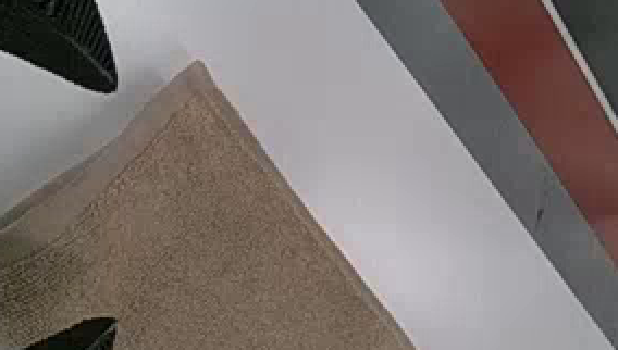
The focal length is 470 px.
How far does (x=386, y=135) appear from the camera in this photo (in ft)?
1.199

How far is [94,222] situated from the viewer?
22.3 centimetres

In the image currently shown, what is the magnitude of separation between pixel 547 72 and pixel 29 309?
106.10 inches

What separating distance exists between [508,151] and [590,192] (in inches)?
29.55

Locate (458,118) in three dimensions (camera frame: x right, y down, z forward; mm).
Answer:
(596, -225, 1916)

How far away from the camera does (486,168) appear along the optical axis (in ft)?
6.422

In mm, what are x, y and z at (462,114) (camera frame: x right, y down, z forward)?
(619, -244, 1934)

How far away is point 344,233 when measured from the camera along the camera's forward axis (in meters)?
0.318

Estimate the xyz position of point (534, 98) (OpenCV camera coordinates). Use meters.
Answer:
(1.090, -0.367, 2.321)

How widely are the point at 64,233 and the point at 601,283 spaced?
270.2 centimetres

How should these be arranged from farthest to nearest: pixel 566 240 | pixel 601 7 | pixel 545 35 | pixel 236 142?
pixel 601 7 → pixel 545 35 → pixel 566 240 → pixel 236 142

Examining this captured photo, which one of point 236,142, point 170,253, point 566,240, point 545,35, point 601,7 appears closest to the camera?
point 170,253

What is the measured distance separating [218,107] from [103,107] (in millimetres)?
65

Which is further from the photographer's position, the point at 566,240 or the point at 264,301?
the point at 566,240

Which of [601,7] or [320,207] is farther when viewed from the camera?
[601,7]

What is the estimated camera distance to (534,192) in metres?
2.140

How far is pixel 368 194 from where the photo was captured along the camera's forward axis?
1.118 ft

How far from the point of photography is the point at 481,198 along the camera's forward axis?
16.76 inches

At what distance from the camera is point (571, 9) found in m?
2.805

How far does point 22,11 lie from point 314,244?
20.7 centimetres

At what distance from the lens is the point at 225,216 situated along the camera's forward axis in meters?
0.266

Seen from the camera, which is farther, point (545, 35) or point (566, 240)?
point (545, 35)

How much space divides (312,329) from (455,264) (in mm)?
156
